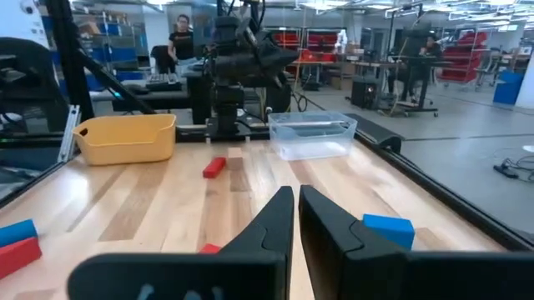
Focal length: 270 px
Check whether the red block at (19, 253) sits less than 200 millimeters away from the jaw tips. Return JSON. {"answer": false}
